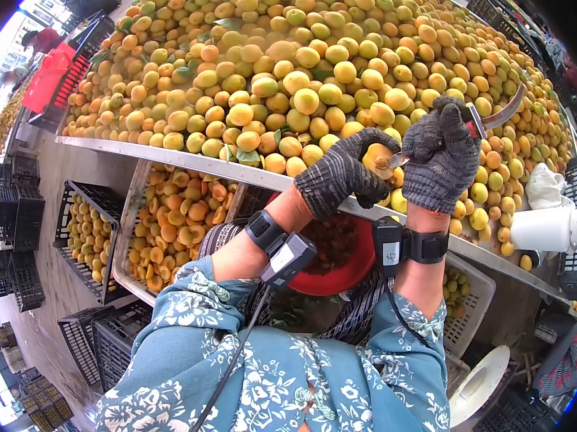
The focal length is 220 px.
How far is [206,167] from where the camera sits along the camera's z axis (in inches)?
13.48

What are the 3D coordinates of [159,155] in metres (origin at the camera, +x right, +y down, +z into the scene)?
(-0.237, -0.117, 0.351)

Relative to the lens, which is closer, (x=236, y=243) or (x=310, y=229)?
(x=236, y=243)

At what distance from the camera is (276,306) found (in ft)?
2.482

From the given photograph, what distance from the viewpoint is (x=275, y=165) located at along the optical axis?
0.357 meters

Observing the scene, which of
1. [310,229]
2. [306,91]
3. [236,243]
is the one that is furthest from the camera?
[310,229]

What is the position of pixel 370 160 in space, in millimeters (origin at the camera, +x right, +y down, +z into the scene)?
(99, -68, 250)

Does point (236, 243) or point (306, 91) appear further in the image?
point (306, 91)

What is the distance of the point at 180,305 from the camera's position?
0.709ft

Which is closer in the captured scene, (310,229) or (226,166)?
(226,166)

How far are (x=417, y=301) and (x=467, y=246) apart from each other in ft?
0.642

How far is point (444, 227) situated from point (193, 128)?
0.431 m

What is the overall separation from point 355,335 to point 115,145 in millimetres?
625

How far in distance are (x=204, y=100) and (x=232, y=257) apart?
1.038 feet

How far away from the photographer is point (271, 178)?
0.337 m

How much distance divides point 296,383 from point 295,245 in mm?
150

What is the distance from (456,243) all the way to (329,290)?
328 mm

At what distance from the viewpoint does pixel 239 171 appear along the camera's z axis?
1.116 ft

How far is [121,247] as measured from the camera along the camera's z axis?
21.70 inches

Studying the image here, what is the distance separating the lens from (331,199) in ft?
0.812

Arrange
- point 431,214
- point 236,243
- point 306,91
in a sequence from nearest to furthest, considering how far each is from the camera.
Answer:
point 431,214 < point 236,243 < point 306,91

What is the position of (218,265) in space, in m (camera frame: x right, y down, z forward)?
(-0.089, 0.063, 0.269)

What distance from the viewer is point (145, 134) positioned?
14.78 inches
